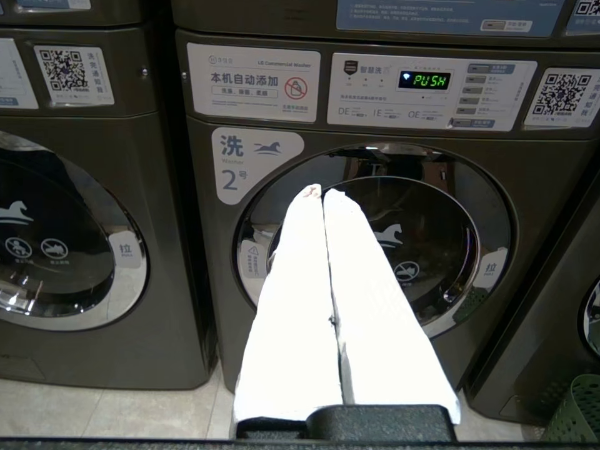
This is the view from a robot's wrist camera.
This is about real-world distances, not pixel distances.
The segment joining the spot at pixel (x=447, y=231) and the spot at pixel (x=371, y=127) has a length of 27.4 centimeters.
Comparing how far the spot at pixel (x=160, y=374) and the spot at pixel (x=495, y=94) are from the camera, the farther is the spot at pixel (x=160, y=374).
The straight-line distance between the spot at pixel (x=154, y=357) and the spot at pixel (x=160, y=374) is 8.3 centimeters.
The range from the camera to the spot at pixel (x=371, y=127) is 62.7 centimeters.
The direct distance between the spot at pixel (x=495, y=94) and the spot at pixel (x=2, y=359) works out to 133.3 centimeters.
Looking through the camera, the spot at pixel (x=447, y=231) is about 77.7 centimeters away.
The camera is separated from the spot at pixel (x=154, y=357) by 107.1 centimeters.
